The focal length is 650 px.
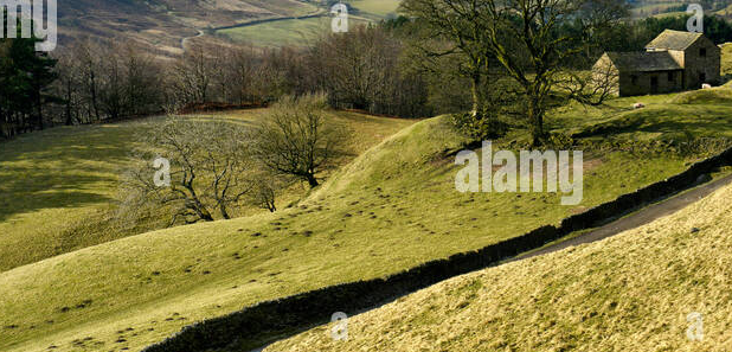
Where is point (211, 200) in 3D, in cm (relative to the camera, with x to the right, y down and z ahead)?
(-1529, 280, 7394)

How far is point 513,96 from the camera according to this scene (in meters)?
65.1

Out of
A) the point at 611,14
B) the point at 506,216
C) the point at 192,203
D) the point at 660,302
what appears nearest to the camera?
the point at 660,302

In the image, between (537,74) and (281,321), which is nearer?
(281,321)

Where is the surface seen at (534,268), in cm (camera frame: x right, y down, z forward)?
(863, 465, 3172)

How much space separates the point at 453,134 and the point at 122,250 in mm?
32662

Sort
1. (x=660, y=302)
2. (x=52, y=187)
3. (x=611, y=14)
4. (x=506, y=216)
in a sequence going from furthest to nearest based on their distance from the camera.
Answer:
(x=52, y=187) > (x=611, y=14) > (x=506, y=216) > (x=660, y=302)

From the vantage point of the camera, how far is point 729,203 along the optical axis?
102 ft

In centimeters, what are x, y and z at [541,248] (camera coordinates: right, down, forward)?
(1129, 454, 3979)

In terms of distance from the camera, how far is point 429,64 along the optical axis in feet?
221

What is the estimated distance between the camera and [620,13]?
57.9 metres

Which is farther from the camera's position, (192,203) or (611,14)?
(192,203)

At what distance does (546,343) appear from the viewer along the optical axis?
24399mm

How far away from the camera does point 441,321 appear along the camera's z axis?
29.9 m

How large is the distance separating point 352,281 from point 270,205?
32333mm

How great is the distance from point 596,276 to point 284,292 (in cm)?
1882

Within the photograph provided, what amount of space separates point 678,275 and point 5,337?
37.4 metres

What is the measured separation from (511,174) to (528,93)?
399 inches

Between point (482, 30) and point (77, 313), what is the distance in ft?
136

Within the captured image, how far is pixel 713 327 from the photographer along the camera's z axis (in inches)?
792

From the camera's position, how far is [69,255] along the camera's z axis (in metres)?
54.0

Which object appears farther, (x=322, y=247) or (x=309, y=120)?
(x=309, y=120)

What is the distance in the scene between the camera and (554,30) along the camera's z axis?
62.1 m
